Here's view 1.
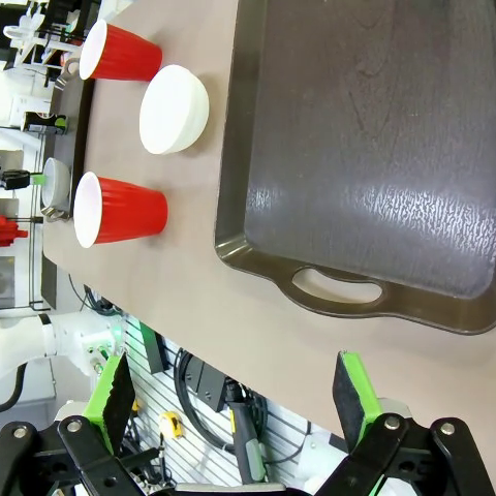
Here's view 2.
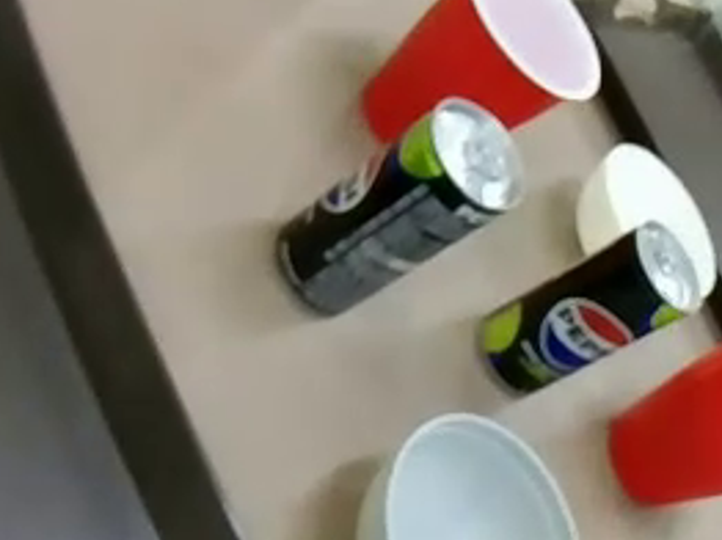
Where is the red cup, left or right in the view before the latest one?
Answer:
left
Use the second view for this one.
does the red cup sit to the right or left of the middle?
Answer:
right
